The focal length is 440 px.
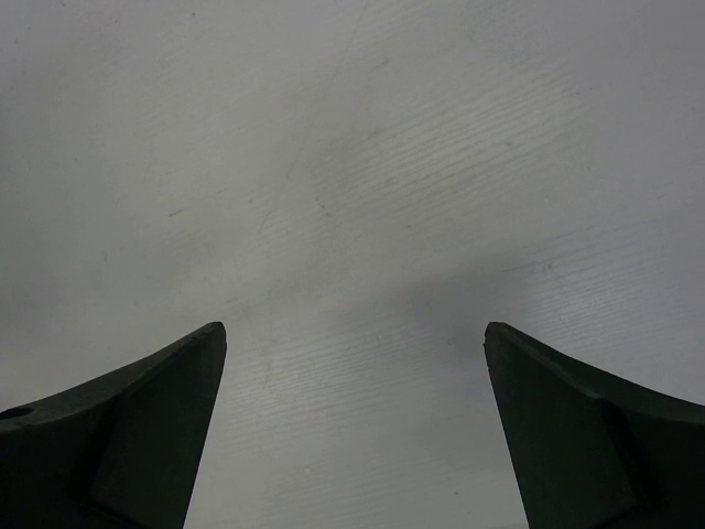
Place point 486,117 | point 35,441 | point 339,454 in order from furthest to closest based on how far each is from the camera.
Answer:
point 339,454 → point 486,117 → point 35,441

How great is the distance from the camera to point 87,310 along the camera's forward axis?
11.37 inches

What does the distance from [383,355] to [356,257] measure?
56 mm

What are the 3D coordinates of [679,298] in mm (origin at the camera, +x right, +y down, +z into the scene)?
(146, 12, 197)

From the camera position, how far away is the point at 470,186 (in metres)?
0.215

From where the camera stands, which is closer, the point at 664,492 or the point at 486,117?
the point at 664,492

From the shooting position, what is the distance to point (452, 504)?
0.240m

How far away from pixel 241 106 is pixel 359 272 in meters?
0.113

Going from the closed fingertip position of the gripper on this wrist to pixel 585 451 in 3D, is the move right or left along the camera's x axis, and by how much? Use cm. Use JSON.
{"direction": "right", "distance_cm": 4.5}

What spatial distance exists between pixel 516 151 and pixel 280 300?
0.148 meters

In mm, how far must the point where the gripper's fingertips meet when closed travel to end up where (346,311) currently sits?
92

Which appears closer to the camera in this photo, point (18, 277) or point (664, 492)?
point (664, 492)

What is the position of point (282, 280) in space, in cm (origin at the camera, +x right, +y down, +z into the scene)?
(-4.5, 0.5, 24.8)

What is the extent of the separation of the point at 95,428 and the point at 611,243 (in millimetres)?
211

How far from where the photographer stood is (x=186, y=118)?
25.0 centimetres

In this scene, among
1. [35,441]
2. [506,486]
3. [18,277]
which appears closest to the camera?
[35,441]

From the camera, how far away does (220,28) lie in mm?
237

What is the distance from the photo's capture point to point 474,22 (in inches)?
8.01

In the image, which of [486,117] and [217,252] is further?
[217,252]

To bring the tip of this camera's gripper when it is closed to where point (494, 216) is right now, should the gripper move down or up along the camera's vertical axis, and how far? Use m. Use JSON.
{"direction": "up", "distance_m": 0.045}

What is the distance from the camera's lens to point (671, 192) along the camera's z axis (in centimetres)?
19.2

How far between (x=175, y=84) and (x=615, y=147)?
23.5cm

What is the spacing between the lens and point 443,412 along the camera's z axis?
23.4cm

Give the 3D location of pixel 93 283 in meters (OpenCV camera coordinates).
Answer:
(-0.178, 0.008, 0.285)

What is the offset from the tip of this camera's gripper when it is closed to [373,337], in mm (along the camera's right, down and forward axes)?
(8, 19, 89)

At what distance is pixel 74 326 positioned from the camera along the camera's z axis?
0.965ft

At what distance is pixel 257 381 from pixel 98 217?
0.483ft
